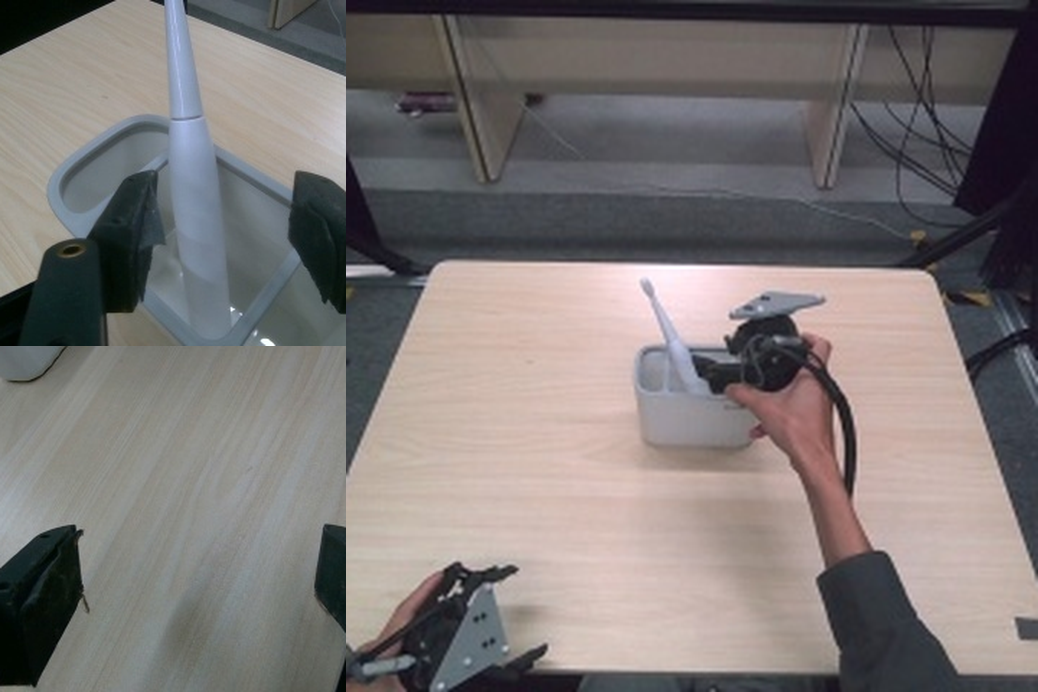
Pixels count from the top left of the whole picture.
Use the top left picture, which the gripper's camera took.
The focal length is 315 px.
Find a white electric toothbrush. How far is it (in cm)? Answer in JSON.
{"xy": [193, 216], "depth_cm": 14.9}
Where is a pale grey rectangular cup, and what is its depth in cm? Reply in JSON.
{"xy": [64, 179], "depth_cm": 15.2}
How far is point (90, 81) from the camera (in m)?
0.377
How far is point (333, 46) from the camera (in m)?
1.504
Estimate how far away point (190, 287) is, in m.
0.159
